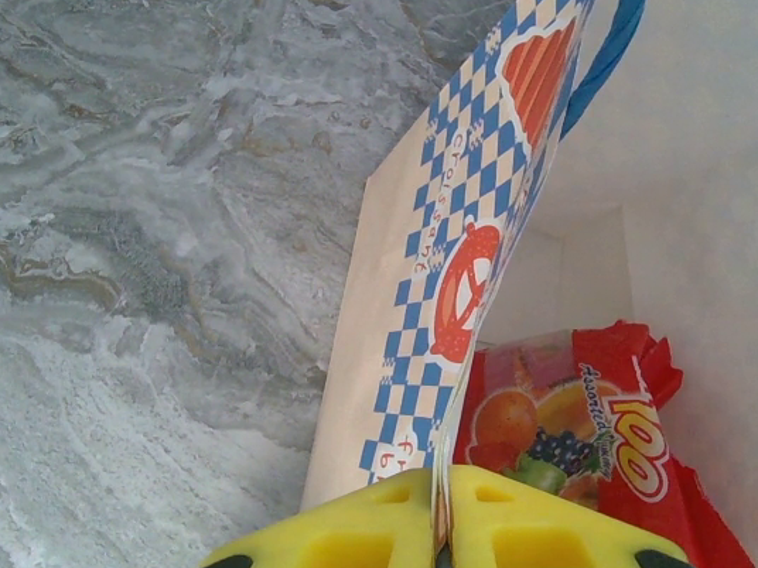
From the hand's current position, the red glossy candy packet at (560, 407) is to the right.
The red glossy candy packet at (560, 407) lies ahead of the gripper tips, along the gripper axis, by 155 millimetres.
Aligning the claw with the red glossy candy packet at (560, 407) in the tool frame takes 61 millimetres to the right and 101 millimetres down.
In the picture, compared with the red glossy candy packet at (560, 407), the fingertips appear lower.
